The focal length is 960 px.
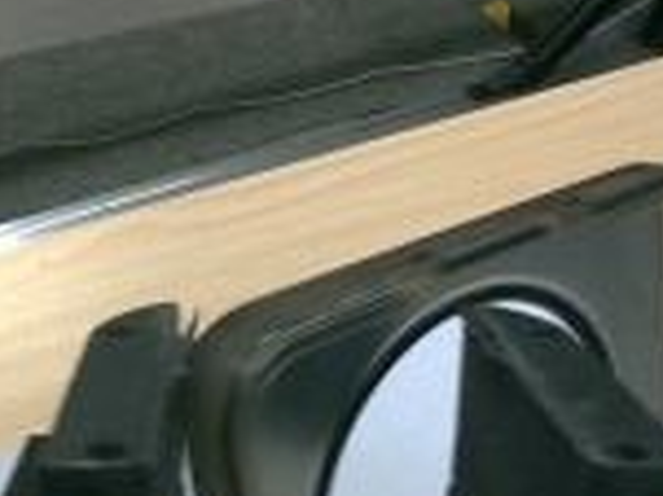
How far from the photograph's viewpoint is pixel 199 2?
170.1 centimetres

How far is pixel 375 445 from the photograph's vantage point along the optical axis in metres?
0.260

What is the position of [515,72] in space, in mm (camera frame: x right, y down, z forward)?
(278, -266, 1518)

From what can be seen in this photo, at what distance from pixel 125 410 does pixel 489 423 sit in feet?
0.116

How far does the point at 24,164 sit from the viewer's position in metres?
1.375

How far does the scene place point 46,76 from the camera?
1.527 meters

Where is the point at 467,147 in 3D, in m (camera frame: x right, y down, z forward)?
(0.054, -0.040, 0.398)

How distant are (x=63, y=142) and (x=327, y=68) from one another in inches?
17.56

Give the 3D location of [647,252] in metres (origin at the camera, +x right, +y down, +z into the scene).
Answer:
(0.036, 0.001, 0.114)

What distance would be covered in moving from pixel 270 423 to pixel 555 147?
0.332 metres

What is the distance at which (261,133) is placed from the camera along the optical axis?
145.3 cm

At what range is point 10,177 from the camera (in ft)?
4.439

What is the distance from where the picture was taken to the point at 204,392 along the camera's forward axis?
0.089 metres

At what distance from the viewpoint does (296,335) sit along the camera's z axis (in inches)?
3.54

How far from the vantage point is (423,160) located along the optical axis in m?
0.392
